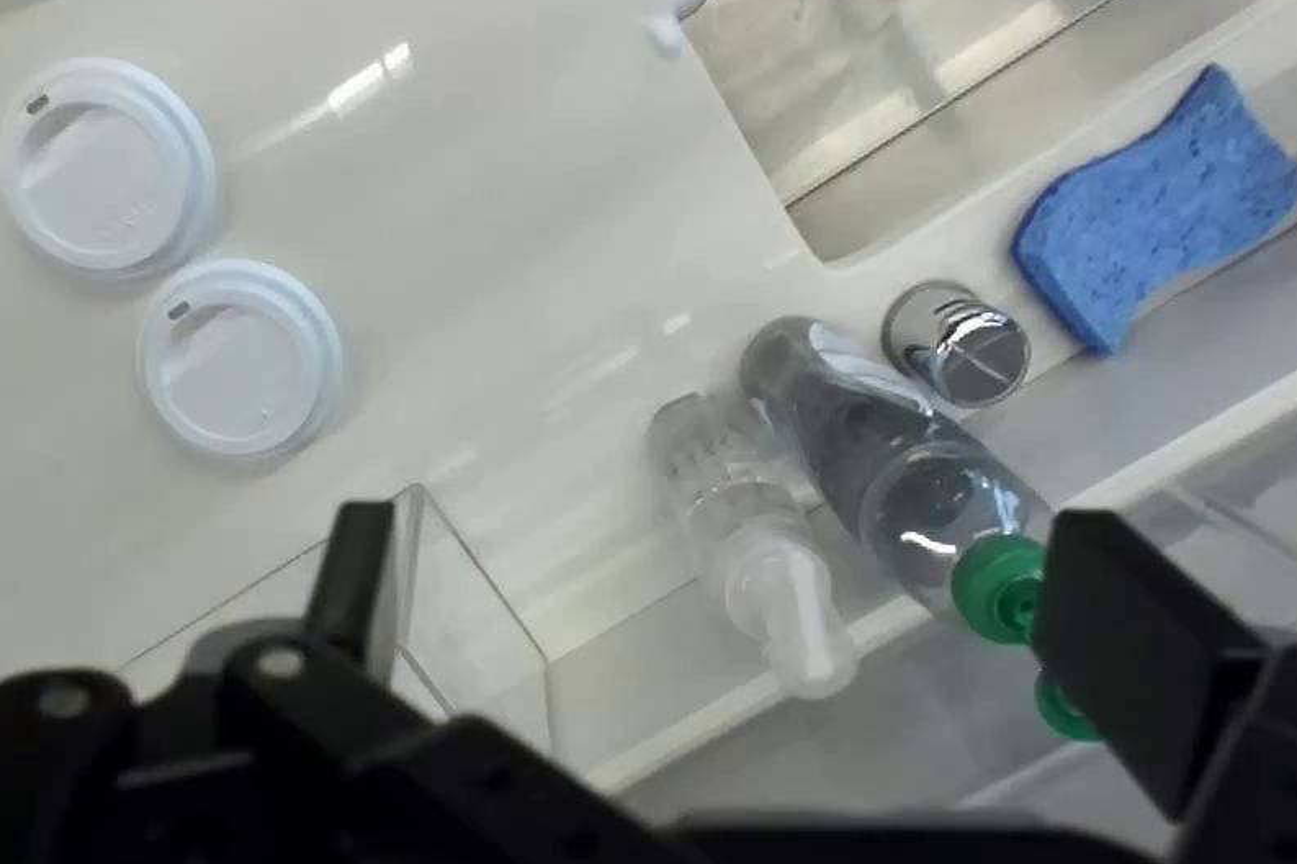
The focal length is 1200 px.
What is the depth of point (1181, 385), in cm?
47.6
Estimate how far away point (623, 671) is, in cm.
54.0
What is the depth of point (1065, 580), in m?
0.155
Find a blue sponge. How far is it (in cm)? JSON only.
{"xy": [1148, 213], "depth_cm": 50.5}
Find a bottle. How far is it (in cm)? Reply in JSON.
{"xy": [764, 570], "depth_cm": 41.6}
